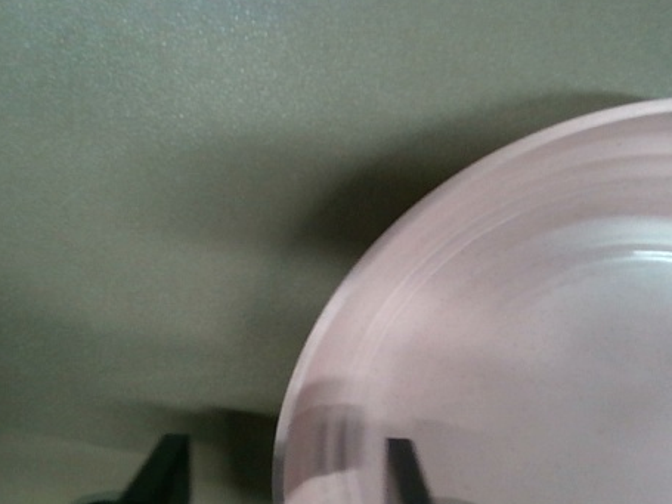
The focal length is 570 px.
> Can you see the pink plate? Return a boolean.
True
